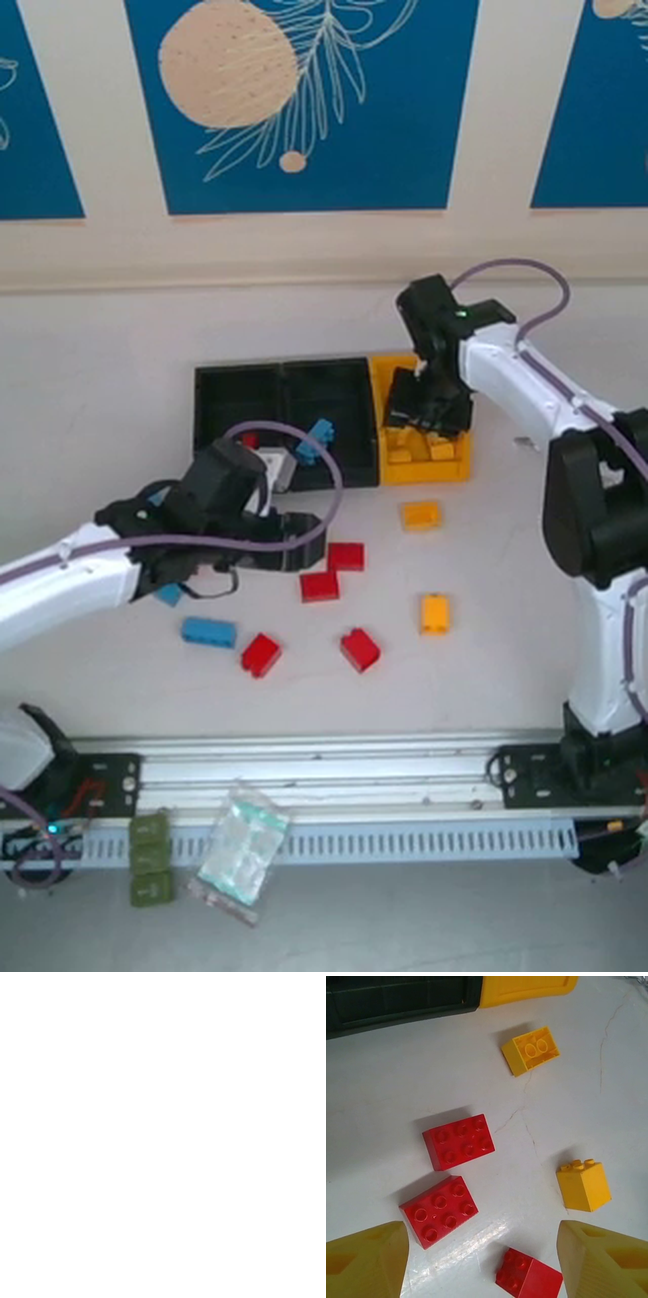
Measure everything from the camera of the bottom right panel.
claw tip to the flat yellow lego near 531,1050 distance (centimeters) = 20
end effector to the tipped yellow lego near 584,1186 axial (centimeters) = 13
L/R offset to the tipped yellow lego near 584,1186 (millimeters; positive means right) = +94
